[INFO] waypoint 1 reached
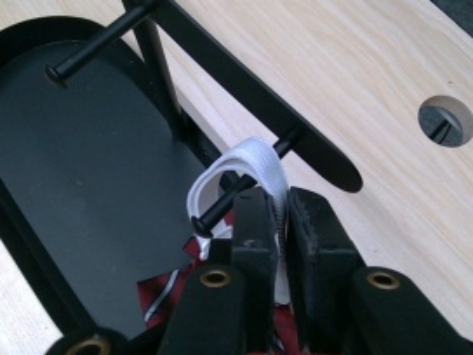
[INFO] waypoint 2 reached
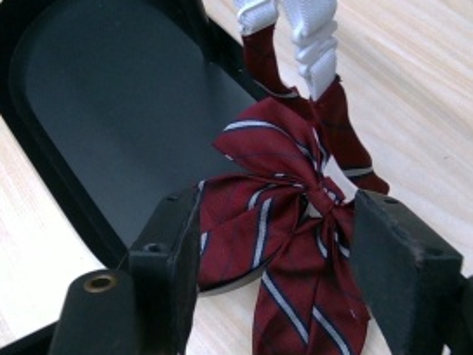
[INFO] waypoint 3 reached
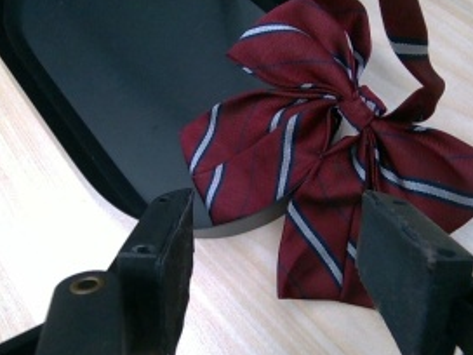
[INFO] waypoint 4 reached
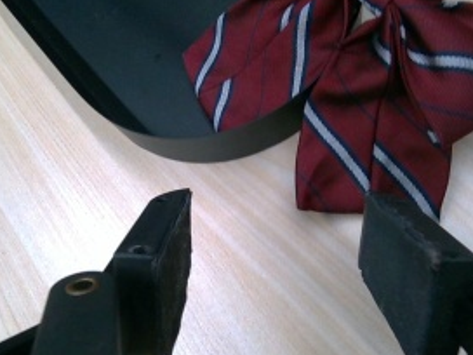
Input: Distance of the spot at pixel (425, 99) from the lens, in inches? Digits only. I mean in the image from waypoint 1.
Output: 12.9
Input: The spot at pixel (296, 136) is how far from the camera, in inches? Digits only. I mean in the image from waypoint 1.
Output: 4.4
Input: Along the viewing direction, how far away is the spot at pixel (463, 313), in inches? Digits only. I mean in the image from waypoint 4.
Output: 2.7
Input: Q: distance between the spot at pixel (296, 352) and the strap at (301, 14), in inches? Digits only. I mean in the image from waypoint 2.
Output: 7.0
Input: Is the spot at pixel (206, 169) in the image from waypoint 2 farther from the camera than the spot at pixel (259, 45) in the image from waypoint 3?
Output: yes
